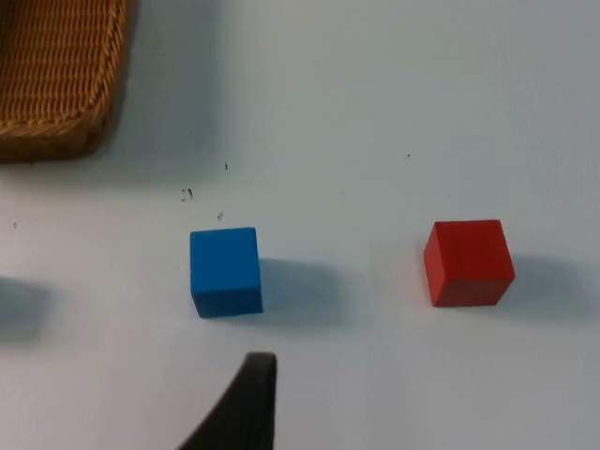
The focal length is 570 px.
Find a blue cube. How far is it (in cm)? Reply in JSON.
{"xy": [225, 271], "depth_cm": 41.0}
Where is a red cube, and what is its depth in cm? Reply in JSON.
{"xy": [466, 262], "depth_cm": 41.1}
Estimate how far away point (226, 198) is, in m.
0.51
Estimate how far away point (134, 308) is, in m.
0.45
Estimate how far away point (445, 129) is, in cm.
54.6
